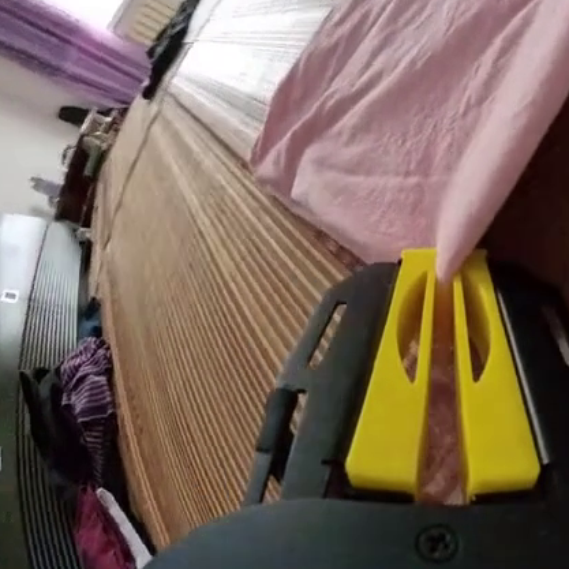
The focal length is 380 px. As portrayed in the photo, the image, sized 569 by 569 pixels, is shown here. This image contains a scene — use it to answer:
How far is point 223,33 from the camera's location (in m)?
1.01

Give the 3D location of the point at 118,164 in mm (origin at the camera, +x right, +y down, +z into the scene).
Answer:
(-891, -575, 1930)

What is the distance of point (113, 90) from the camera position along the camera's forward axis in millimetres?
4222

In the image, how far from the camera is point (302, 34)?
59.4 cm

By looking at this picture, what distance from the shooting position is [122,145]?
2053 mm

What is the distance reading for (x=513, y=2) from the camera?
0.23 m

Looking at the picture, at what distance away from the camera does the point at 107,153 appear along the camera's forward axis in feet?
8.52

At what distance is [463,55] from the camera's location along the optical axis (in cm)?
26.2

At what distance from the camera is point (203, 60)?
1.07 metres

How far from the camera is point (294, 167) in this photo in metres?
0.42

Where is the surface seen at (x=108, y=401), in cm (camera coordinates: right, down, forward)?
(-45.8, 28.6, 94.5)
